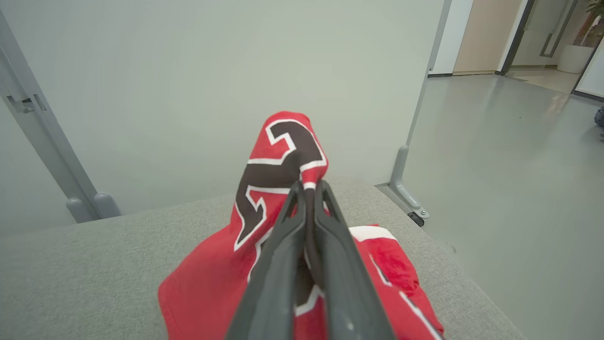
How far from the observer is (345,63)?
62.4cm

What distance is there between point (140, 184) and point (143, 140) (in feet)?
0.435

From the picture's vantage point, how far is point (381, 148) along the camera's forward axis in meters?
0.821

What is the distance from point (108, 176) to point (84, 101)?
19.2 centimetres

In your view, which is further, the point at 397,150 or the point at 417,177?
the point at 417,177

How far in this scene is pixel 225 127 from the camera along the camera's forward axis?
0.604 meters

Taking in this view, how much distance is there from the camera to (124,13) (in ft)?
1.405

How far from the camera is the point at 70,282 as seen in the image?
9.82 inches

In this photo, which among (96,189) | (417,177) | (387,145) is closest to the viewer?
(96,189)

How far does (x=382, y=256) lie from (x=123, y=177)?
64.2cm

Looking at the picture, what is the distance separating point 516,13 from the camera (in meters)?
2.756

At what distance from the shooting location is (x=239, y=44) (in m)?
0.521

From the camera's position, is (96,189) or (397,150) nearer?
(96,189)

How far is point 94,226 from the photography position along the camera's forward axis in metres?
0.331

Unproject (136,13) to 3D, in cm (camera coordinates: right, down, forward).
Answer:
(-32.1, -30.1, 43.4)

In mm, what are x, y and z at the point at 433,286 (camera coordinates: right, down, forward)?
(157, 141, 274)

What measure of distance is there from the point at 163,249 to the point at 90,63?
43.1 cm

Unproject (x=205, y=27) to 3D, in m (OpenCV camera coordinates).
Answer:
(-0.203, -0.298, 0.483)

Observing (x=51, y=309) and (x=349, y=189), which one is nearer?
(x=51, y=309)

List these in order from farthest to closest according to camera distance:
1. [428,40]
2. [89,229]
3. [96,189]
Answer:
[428,40] → [96,189] → [89,229]

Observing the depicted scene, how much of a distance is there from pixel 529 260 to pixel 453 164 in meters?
0.603

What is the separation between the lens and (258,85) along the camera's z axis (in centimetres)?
57.9

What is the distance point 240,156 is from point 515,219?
1114 millimetres
